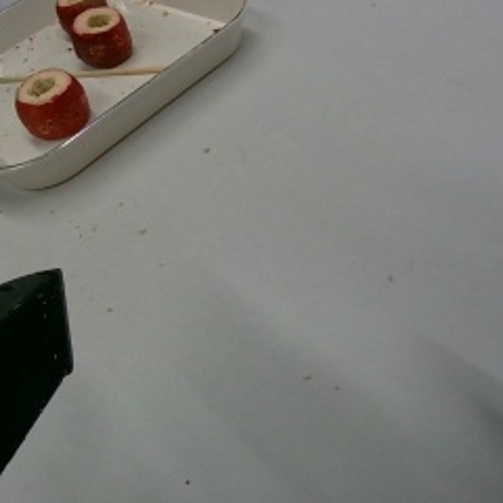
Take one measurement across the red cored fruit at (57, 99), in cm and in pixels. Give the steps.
Physical span: about 2.9 cm
Endpoints: (28, 129), (76, 81)
Span in the image = sqrt((76 - 28)^2 + (129 - 81)^2) = 68 px
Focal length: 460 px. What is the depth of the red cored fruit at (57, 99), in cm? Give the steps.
Depth = focal length * physical span / span in the image = 460 * 2.9 / 68 = 19.6 cm
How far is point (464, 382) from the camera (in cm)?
11.3
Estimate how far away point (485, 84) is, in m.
0.176
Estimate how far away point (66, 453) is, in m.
0.122
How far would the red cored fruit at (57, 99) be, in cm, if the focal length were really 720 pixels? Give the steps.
Depth = focal length * physical span / span in the image = 720 * 2.9 / 68 = 30.7 cm
